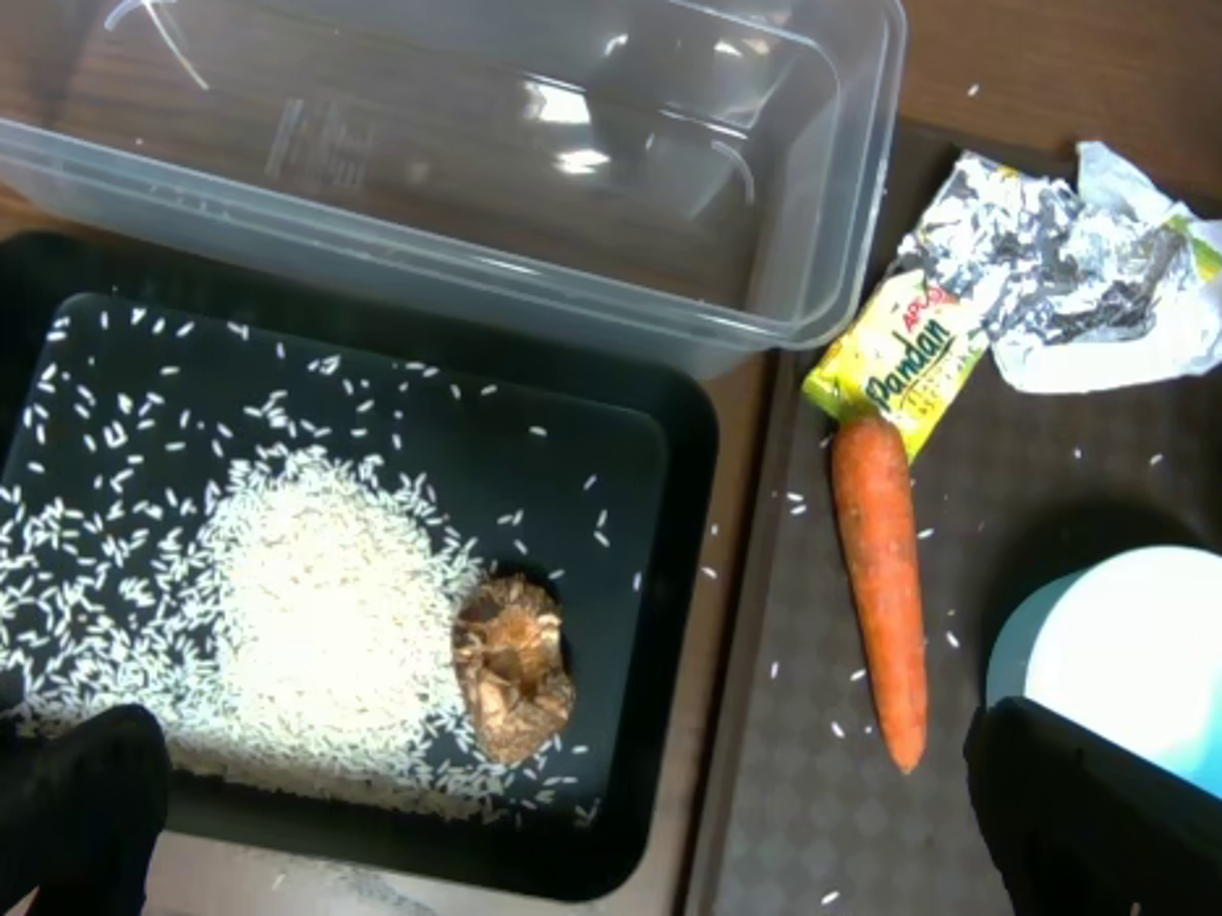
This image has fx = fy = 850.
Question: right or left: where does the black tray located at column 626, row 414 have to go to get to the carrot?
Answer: Right.

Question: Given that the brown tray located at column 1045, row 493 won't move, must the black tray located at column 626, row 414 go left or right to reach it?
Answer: Right.

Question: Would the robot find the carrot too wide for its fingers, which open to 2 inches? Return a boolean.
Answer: False

